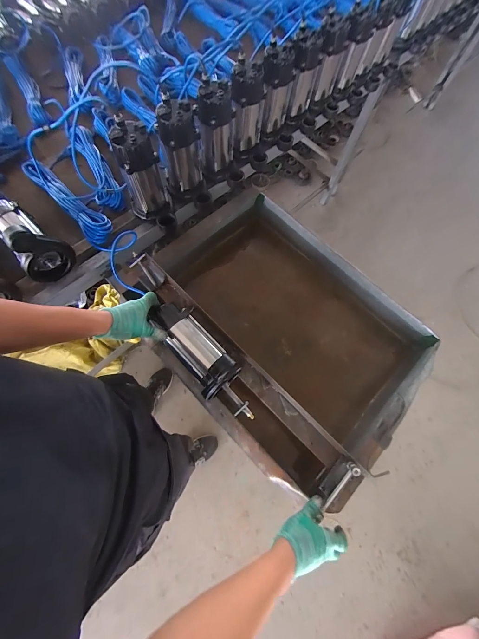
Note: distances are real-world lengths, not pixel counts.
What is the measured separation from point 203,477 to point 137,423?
38.15 inches

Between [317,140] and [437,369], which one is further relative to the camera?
[317,140]

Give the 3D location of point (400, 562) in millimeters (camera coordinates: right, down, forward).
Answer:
(721, 1088, 1171)

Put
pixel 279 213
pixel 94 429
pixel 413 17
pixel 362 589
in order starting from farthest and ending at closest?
pixel 362 589, pixel 413 17, pixel 279 213, pixel 94 429

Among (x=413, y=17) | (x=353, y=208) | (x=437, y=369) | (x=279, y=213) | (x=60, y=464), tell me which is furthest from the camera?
(x=353, y=208)

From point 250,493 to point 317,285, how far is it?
0.970 metres

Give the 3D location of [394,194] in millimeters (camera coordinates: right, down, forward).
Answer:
(1092, -877, 1837)

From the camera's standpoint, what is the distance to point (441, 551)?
46.28 inches

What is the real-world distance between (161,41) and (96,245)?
3.047ft

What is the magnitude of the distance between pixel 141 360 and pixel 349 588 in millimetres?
1416

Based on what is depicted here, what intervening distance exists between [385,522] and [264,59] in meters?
1.845

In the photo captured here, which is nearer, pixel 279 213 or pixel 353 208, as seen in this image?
pixel 279 213

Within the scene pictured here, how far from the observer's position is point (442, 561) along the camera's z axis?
1160 mm

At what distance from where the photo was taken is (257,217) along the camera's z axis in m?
0.896

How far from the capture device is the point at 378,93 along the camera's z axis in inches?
44.89

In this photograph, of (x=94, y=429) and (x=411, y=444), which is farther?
(x=411, y=444)

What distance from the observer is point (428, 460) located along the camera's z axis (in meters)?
1.290

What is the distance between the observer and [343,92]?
979mm

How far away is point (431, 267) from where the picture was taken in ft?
5.513

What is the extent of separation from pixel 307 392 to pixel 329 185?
1.385m

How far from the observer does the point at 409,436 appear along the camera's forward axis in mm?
1338

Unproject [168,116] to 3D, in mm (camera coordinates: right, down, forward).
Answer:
(-164, -468, 602)

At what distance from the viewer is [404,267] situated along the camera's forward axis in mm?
1738
